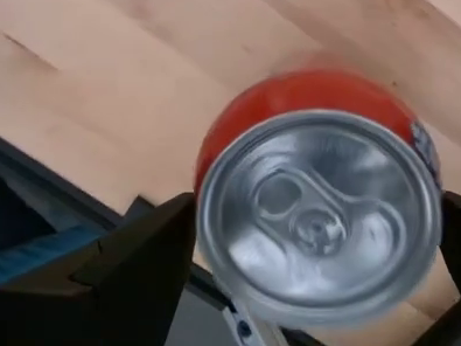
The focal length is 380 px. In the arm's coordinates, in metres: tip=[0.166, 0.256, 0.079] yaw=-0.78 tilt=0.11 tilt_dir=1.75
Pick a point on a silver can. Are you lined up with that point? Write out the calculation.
Silver can: pixel (319, 221)
Where the gripper would land: (320, 204)
Offset right in the image ≈ 0.000 m
Offset up in the image ≈ 0.003 m
Image right, in the arm's axes = (cos(yaw), sin(yaw)) = (cos(-0.78), sin(-0.78)) = (0.711, -0.703)
Image up, in the arm's axes = (-sin(yaw), cos(yaw)) = (0.703, 0.711)
Move = offset right × image right + offset up × image up = 0.000 × (0.711, -0.703) + 0.003 × (0.703, 0.711) = (0.002, 0.002) m
Goal = tip + move = (0.166, 0.256) + (0.002, 0.002) = (0.168, 0.258) m
Distance to move = √(0.002² + 0.002²) = 0.003 m
Lined up (within 0.02 m)? 0.003 < 0.02, so yes
